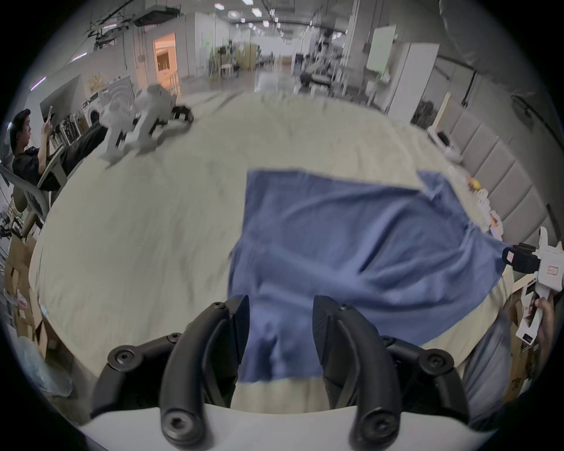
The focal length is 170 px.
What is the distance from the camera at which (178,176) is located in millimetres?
285

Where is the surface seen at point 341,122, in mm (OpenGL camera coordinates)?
(214, 374, -503)

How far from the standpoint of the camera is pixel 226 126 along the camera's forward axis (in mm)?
405

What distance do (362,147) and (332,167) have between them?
0.590 feet

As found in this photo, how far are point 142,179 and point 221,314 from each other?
38.0cm

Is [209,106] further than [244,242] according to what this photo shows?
Yes

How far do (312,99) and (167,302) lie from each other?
0.939m

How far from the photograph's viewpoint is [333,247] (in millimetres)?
223

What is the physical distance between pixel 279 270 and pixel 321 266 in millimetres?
55

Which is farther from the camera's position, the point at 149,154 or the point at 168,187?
the point at 149,154

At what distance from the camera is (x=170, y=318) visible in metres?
0.158

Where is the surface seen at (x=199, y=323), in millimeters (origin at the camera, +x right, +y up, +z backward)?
(-37, -44, -61)

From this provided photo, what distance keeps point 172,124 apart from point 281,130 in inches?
14.44

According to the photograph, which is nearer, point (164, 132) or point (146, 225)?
point (146, 225)

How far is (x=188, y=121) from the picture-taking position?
0.408 m

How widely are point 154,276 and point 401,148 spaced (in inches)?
30.36

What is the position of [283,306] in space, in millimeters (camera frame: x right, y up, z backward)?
(2, -91, -177)

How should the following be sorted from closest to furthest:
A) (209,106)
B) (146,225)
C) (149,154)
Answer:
(146,225) → (149,154) → (209,106)

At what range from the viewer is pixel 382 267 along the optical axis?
0.207 meters

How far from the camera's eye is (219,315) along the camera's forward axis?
7.2 centimetres

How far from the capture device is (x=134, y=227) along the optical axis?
217 mm

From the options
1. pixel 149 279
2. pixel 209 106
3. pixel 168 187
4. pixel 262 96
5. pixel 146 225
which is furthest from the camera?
pixel 262 96

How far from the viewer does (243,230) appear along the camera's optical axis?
0.231 metres
